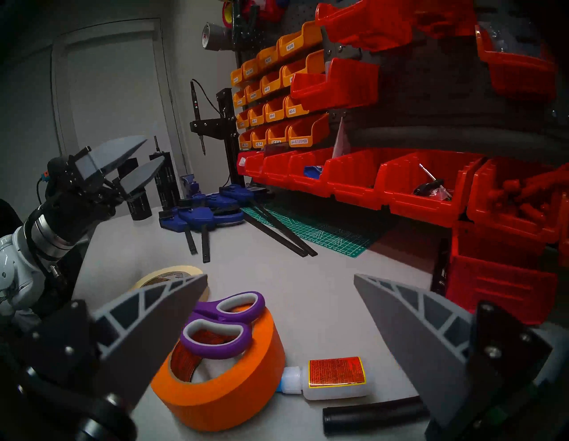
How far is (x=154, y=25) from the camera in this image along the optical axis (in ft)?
5.436

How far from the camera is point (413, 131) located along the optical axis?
0.388 m

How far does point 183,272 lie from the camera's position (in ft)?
1.058

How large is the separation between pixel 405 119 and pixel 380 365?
42.2 cm

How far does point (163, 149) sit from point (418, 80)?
2266 millimetres

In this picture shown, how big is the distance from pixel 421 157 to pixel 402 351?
14.29 inches

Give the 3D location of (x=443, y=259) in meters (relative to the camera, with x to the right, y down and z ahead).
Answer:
(0.244, 0.061, 0.295)

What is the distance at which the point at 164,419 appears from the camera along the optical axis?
146mm

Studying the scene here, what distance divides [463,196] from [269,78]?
23.40 inches

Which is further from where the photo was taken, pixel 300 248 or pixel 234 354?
pixel 300 248

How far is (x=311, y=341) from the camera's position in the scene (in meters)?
0.219

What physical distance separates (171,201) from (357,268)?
0.607 m

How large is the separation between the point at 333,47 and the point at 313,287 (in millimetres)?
536

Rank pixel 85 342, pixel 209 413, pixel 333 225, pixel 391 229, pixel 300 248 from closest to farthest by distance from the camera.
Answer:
pixel 85 342 < pixel 209 413 < pixel 300 248 < pixel 391 229 < pixel 333 225

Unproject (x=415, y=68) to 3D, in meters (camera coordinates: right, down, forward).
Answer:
(0.248, -0.276, 0.341)

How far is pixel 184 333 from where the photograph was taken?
0.171 m

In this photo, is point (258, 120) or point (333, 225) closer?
point (333, 225)

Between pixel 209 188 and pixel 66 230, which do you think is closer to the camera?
pixel 66 230

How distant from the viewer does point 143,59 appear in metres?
1.731

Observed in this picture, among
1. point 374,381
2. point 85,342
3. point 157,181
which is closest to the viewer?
point 85,342

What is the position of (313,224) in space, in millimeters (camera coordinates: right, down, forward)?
(76, 13, 499)

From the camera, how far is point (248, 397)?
0.134 meters

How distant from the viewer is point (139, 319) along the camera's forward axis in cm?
6.3
